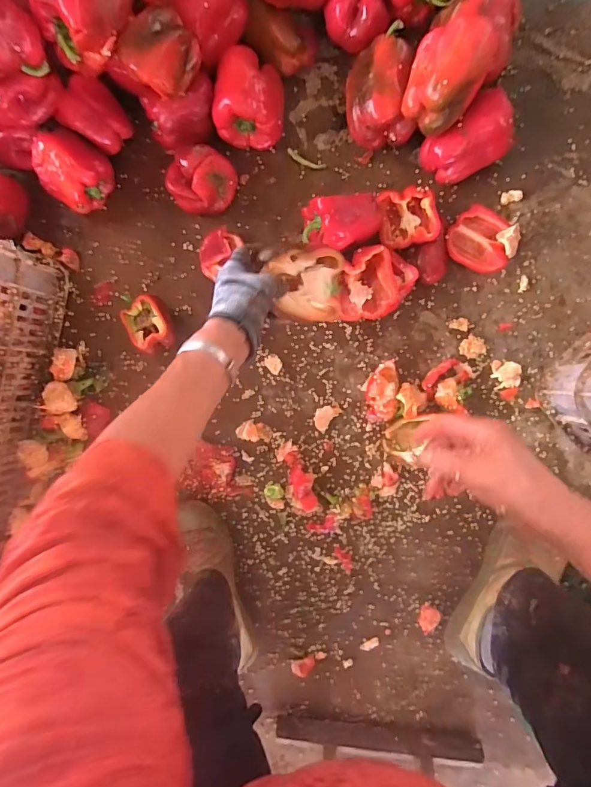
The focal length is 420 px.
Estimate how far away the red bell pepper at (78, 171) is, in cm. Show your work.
Edge pixels: (31, 142), (109, 196)
Physical span ≈ 13.6 cm
Span in the image = √((109 - 31)² + (196 - 142)²) = 95 px
Distance from the camera = focal length · physical span / span in the image = 420 · 13.6 / 95 = 60.1 cm
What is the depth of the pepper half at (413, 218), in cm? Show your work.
Edge pixels: (380, 222), (442, 223)
Physical span ≈ 8.6 cm
Span in the image = √((442 - 380)² + (223 - 222)²) = 62 px
Distance from the camera = focal length · physical span / span in the image = 420 · 8.6 / 62 = 58.3 cm
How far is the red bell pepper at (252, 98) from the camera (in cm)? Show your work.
Edge pixels: (247, 46), (247, 149)
Physical span ≈ 14.3 cm
Span in the image = 149 - 46 = 103 px
Distance from the camera = focal length · physical span / span in the image = 420 · 14.3 / 103 = 58.3 cm
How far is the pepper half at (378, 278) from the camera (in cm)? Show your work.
Edge pixels: (341, 277), (418, 277)
Physical span ≈ 10.7 cm
Span in the image = 418 - 341 = 77 px
Distance from the camera = focal length · physical span / span in the image = 420 · 10.7 / 77 = 58.4 cm
